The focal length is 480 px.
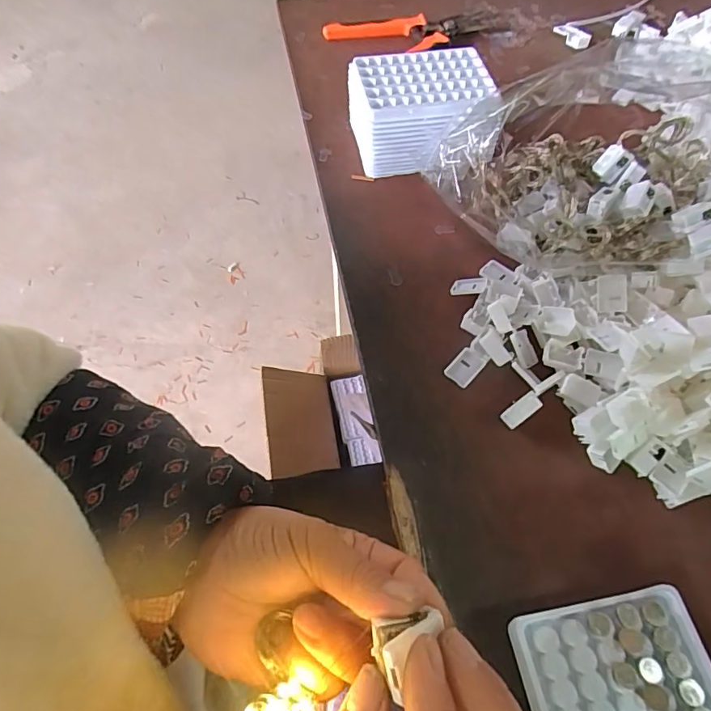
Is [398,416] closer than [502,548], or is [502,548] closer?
[502,548]

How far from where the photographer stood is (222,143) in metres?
1.651

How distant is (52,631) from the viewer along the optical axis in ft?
0.626

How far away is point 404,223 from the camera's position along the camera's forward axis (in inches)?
17.27

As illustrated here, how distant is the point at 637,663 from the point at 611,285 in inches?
9.29

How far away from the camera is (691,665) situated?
10.36 inches

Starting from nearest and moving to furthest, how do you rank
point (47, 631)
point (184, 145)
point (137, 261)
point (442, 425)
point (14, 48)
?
point (47, 631)
point (442, 425)
point (137, 261)
point (184, 145)
point (14, 48)

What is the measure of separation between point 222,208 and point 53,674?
1388 millimetres

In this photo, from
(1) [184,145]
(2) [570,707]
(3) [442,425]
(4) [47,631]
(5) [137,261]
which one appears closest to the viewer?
(4) [47,631]

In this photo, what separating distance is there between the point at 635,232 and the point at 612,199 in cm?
3.1

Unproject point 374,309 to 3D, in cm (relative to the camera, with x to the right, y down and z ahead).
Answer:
(1.6, -4.0, 39.2)

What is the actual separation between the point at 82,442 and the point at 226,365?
36.51 inches

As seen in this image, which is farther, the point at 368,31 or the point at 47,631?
the point at 368,31

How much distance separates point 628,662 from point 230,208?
1404 millimetres

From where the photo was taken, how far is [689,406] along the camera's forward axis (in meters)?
0.321

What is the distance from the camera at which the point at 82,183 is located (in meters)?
1.459

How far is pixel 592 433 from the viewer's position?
12.44 inches

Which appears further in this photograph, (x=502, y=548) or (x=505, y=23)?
(x=505, y=23)

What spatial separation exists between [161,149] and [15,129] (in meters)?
0.490

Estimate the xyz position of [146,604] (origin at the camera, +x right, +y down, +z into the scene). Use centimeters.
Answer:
(-9.1, 10.7, 21.9)

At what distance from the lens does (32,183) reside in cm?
145.7

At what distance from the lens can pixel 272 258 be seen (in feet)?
4.365

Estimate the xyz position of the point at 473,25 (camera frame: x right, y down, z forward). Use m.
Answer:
(0.151, -0.422, 0.582)
